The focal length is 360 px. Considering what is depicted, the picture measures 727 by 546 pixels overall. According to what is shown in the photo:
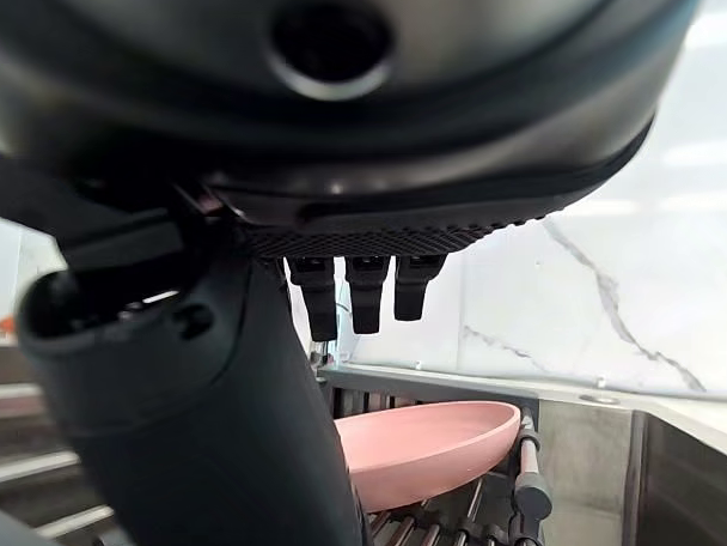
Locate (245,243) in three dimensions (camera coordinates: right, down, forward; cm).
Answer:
(-2.3, -0.6, 7.0)

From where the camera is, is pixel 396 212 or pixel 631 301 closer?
pixel 396 212

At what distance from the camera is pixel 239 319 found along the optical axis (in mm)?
60

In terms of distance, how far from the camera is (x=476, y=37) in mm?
46

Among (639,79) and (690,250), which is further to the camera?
(690,250)

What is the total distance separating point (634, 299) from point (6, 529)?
51.4 centimetres

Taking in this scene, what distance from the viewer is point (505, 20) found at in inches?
1.76

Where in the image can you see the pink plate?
(428, 448)

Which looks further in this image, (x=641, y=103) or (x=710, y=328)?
(x=710, y=328)

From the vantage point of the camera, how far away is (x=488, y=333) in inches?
18.85

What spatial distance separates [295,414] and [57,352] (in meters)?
0.036

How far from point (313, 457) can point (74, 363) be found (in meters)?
0.040

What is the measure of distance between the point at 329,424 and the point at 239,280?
0.035 meters

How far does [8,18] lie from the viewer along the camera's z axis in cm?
3.8

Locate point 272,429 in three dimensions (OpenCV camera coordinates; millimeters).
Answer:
(-15, 26, 60)

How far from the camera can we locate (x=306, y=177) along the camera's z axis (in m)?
0.059

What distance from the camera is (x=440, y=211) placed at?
2.75 inches

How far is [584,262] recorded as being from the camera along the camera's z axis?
43.1 centimetres
